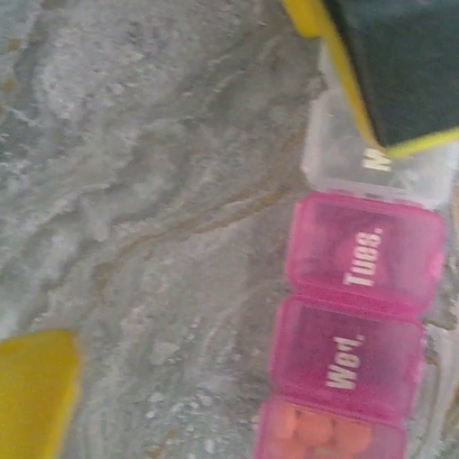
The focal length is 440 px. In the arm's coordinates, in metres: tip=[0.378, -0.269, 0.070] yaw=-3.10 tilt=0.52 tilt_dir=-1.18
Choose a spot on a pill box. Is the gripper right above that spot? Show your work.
Pill box: at (366, 303)
Where the gripper would land: (303, 320)
Error right in the picture ≈ 0.017 m
Error up in the picture ≈ 0.005 m
Picture right, in the arm's axes = (cos(yaw), sin(yaw)) = (cos(-3.10), sin(-3.10)) = (-0.999, -0.042)
Picture up, in the arm's axes = (-sin(yaw), cos(yaw)) = (0.042, -0.999)
Move = error right × picture right + error up × picture up = 0.017 × (-0.999, -0.042) + 0.005 × (0.042, -0.999) = (-0.017, -0.006) m
New position = tip + move = (0.378, -0.269) + (-0.017, -0.006) = (0.361, -0.275) m
Distance to move = √((-0.017)² + (-0.006)²) = 0.018 m
Lined up (within 0.02 m)? 0.018 < 0.02, so yes
